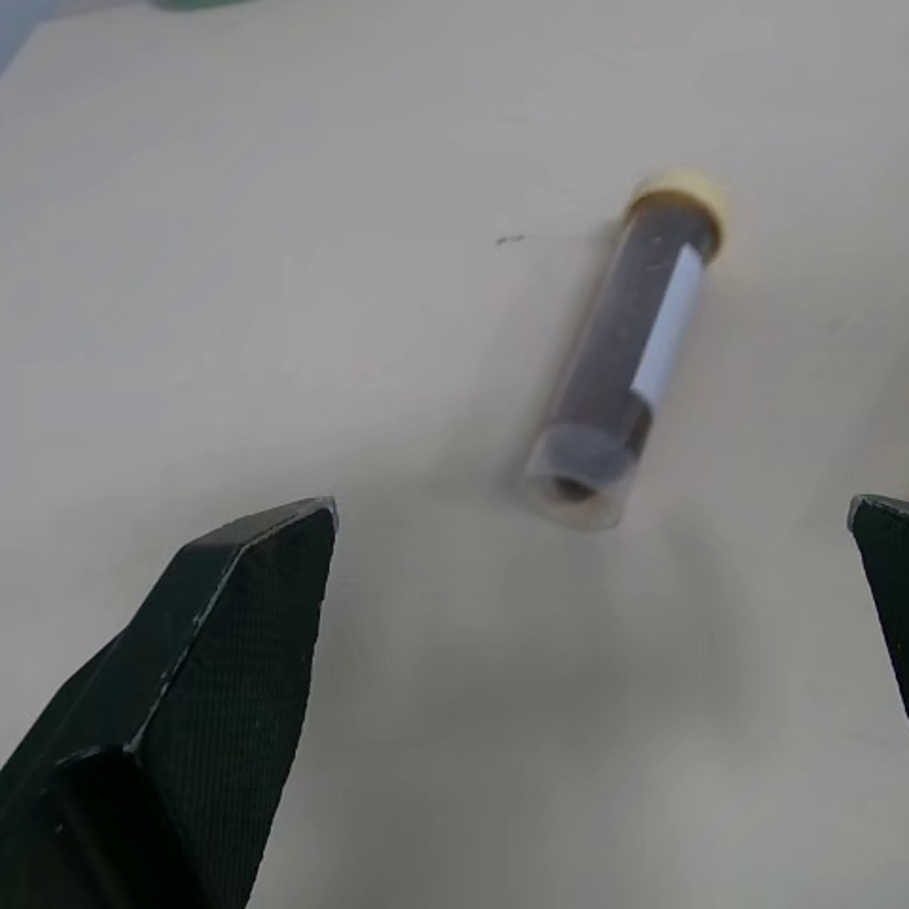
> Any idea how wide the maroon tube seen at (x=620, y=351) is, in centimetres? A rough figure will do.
3 cm.
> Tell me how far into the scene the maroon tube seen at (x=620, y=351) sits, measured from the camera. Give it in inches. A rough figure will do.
8 in.
